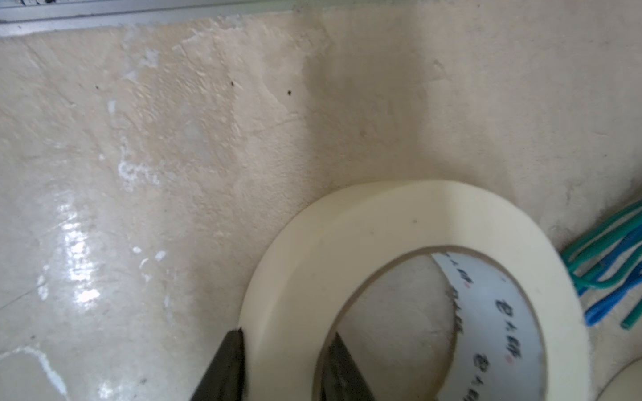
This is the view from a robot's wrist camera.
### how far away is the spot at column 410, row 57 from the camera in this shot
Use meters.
The spot at column 410, row 57 sits about 0.131 meters away.

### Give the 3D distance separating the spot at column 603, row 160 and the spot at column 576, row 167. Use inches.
roughly 0.7 inches

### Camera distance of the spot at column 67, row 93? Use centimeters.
About 8.9 centimeters from the camera.

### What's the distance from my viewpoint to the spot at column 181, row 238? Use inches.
4.1 inches from the camera.

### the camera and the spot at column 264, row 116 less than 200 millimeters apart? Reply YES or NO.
YES.

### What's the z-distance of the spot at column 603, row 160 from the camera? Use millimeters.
That's 172 millimeters.

